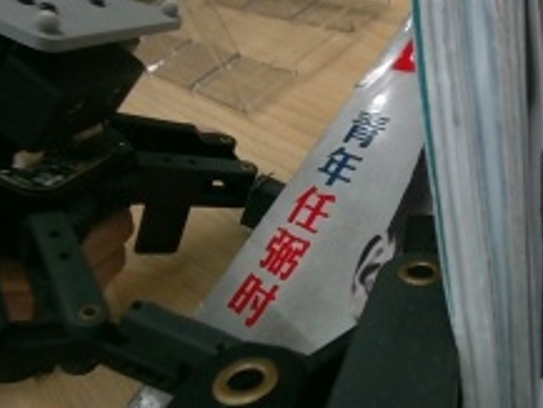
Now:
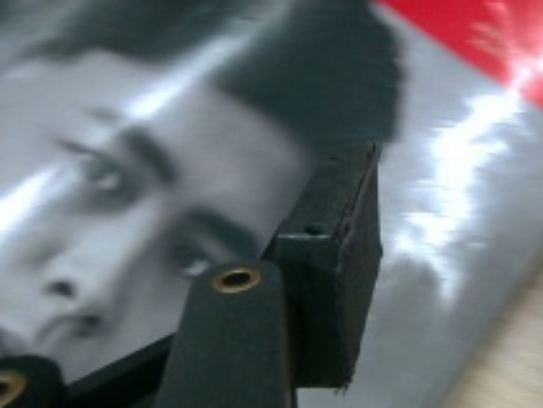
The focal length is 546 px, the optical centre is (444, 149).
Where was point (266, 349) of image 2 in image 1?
on the gripper
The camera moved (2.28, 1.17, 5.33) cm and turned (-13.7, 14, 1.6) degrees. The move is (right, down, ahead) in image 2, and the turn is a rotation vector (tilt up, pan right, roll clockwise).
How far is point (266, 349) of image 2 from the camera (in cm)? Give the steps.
In image 1: it moves with the camera, so can't triangulate
Depth ≈ 5.4 cm
